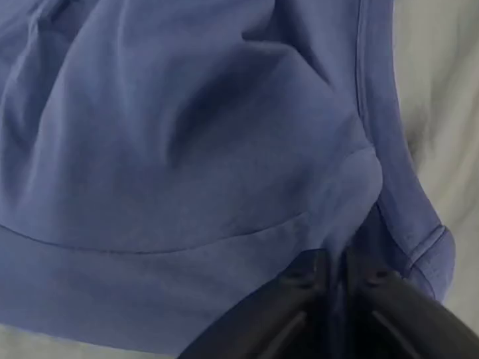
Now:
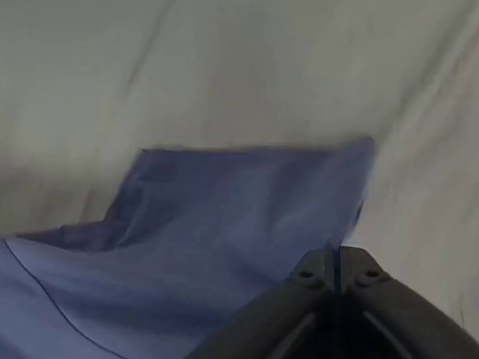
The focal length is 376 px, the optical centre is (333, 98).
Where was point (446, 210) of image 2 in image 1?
out of view
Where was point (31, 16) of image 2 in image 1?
out of view
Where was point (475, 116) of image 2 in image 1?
out of view
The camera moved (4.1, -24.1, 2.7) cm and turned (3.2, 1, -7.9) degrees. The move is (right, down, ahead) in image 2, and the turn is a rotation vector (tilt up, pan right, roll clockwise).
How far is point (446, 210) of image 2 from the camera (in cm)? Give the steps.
In image 1: out of view, so can't triangulate
Depth ≈ 23.2 cm
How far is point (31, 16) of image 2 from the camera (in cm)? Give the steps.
In image 1: out of view, so can't triangulate
Depth ≈ 33.0 cm
